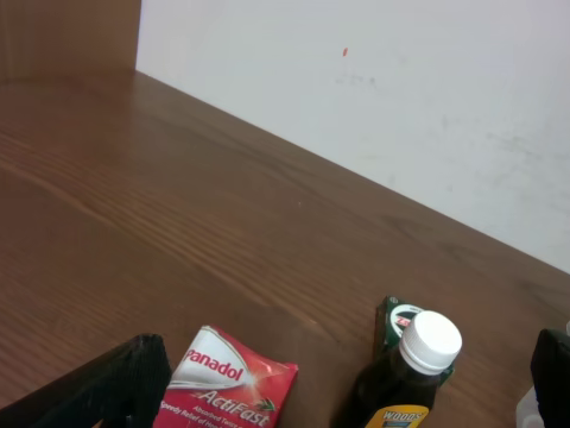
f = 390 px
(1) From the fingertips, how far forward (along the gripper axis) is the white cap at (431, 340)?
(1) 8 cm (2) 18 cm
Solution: 1
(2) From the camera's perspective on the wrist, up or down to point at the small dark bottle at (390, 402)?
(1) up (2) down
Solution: 2
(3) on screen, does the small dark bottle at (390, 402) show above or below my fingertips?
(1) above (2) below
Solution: 2
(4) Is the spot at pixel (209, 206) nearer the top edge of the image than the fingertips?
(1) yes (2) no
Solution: 1
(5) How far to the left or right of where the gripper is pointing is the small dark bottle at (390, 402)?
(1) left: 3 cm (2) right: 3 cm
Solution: 2
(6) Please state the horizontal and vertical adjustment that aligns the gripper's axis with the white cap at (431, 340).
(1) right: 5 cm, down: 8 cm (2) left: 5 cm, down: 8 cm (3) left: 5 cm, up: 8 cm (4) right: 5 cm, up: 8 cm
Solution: 1
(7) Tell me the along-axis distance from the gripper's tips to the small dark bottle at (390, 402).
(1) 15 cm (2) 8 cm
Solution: 2
